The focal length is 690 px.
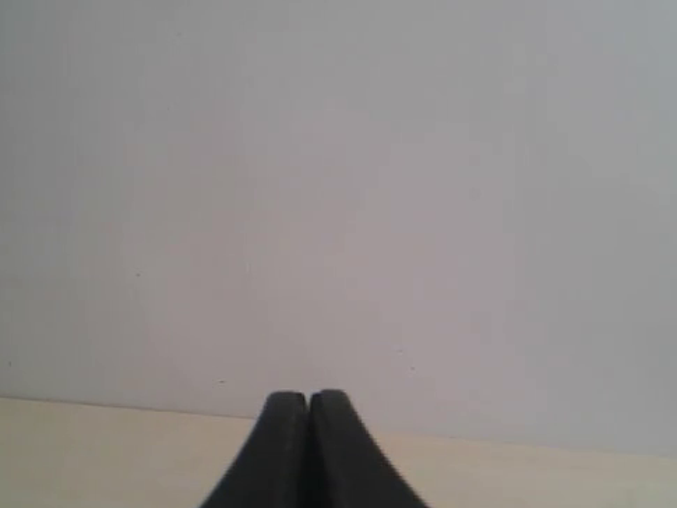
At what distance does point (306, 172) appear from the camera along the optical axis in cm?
69.2

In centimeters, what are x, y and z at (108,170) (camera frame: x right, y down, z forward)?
(-24.0, -8.6, 70.4)

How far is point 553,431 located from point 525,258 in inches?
8.06

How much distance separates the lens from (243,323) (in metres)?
0.752

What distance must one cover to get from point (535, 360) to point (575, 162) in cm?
21.3

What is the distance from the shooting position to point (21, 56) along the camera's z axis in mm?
671

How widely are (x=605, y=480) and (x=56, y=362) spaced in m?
0.610

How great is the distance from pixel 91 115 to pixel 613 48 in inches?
19.72

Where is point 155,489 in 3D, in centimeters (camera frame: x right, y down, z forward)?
(-17.9, 23.0, 66.7)

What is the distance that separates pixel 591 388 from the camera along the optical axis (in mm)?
751

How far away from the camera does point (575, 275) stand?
71.1cm

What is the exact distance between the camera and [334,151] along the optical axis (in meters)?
0.683

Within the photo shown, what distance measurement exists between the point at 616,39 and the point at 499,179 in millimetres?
157

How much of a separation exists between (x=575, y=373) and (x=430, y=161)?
27.7 cm

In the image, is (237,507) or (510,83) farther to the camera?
(510,83)

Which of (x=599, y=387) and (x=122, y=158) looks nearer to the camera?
(x=122, y=158)

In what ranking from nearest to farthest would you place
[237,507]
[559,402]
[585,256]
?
1. [237,507]
2. [585,256]
3. [559,402]

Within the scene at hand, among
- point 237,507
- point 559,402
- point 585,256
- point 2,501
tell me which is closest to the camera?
point 237,507

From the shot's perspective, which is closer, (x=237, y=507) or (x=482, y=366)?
(x=237, y=507)

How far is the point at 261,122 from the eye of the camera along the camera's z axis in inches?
26.69

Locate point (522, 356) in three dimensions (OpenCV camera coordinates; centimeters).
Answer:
(19.4, 10.9, 74.4)

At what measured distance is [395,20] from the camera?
64.0 centimetres

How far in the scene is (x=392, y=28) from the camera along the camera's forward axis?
64.3cm
